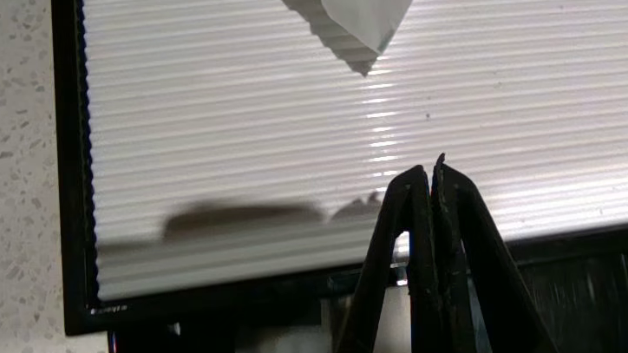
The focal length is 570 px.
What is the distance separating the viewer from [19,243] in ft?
0.810

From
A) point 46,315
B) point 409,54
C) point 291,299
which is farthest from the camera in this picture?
point 46,315

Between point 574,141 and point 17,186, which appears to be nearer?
point 574,141

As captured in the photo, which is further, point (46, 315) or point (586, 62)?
point (46, 315)

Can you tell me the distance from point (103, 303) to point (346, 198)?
80 millimetres

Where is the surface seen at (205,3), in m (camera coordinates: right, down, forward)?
(-0.036, -0.058, 0.202)

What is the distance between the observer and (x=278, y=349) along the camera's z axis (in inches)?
8.46

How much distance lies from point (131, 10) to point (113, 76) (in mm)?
24

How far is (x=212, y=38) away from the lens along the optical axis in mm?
199

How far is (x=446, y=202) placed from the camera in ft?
0.376

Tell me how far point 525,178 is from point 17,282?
0.205 m

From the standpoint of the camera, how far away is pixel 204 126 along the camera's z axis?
190 mm

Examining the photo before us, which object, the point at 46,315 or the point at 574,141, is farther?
the point at 46,315

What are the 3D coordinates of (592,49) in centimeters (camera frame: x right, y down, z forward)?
(10.3, -4.7, 20.0)

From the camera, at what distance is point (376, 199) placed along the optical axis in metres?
0.185

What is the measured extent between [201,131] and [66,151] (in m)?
0.041

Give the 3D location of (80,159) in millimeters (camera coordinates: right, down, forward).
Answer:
(-71, -5, 185)

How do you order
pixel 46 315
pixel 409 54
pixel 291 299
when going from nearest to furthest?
pixel 291 299 < pixel 409 54 < pixel 46 315

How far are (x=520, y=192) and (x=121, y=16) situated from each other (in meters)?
0.147

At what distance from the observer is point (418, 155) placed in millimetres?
192

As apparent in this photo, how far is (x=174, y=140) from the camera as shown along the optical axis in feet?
0.618

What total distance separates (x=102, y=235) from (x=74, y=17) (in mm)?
73

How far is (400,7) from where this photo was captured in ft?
0.591
